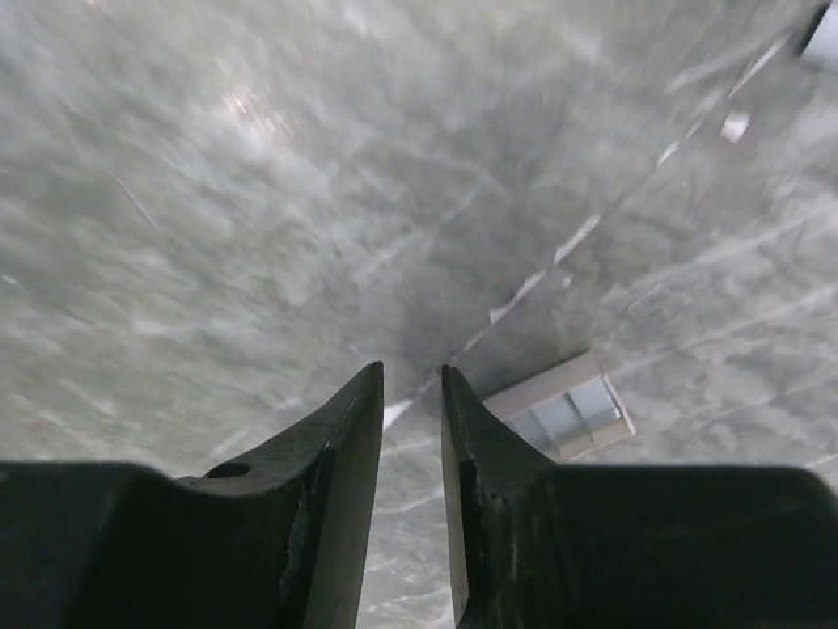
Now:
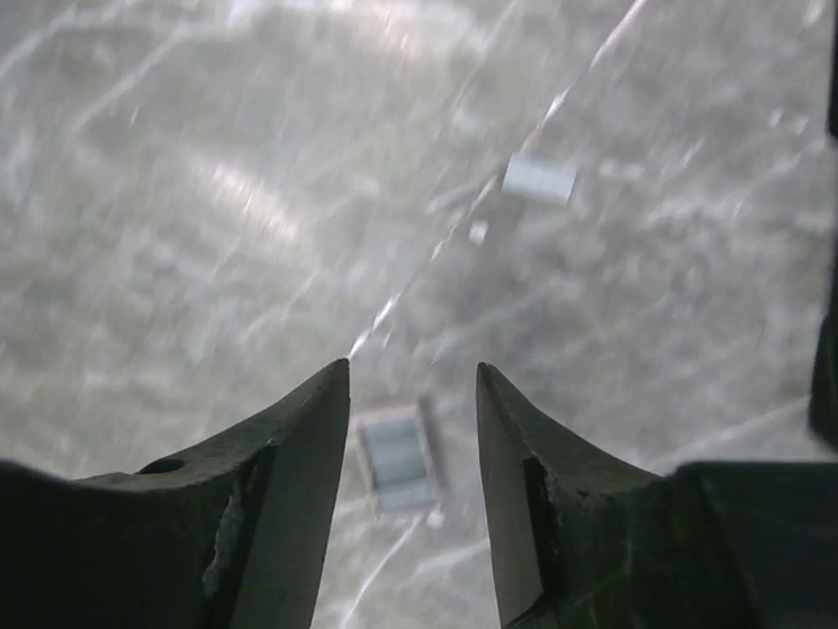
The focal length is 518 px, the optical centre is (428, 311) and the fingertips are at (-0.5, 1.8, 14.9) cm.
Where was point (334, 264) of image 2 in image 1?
[512, 170]
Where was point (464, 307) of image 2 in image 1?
[686, 238]
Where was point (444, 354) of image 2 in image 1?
[644, 301]
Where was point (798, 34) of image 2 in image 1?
out of view
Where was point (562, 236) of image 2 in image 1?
out of view
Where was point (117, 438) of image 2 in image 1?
[180, 404]
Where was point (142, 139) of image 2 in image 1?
out of view
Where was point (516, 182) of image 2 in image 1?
[820, 44]
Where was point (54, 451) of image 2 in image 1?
[95, 416]
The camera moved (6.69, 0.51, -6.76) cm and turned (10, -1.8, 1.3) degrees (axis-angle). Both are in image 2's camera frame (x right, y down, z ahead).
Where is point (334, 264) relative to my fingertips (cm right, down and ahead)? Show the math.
Same point in image 1: (512, 170)
Lens distortion: small
With the camera's turn undone = (512, 170) rotated by (-10, 1.8, -1.3) degrees = (524, 261)
Parallax in x = 524 - 334 = 190 px
Pixels from centre = 524 - 428 = 96 px
Depth = (focal length * move right - pixels from centre * move ahead) / parallax = (518 * 6.69 - 96 * (-6.76)) / 190 = (3465.42 - (-648.96)) / 190 = 4114.38 / 190 = 21.7 cm
Right of the camera = (x - centre x) * depth / focal length = (334 - 428) * 21.7 / 518 = -3.9 cm
Down from the camera = (y - centre y) * depth / focal length = (264 - 311) * 21.7 / 518 = -2.0 cm
Offset = (right, down, depth) - fingertips = (-3.9, -2.0, 21.7) - (-0.5, 1.8, 14.9) = (-3.4, -3.8, 6.8) cm
Is that point where the fingertips would close? no
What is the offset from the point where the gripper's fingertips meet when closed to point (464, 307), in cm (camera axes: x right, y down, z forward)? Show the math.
Same point in image 1: (686, 238)
Lens distortion: small
With the camera's turn undone = (686, 238) rotated by (-10, 1.8, -1.3) degrees = (703, 322)
Parallax in x = 703 - 464 = 239 px
Pixels from centre = 703 - 428 = 275 px
Depth = (focal length * move right - pixels from centre * move ahead) / parallax = (518 * 6.69 - 275 * (-6.76)) / 239 = (3465.42 - (-1859)) / 239 = 5324.42 / 239 = 22.3 cm
Right of the camera = (x - centre x) * depth / focal length = (464 - 428) * 22.3 / 518 = 1.5 cm
Down from the camera = (y - centre y) * depth / focal length = (307 - 311) * 22.3 / 518 = -0.2 cm
Offset = (right, down, depth) - fingertips = (1.5, -0.2, 22.3) - (-0.5, 1.8, 14.9) = (2.0, -2.0, 7.4) cm
Is that point where the fingertips would close? no
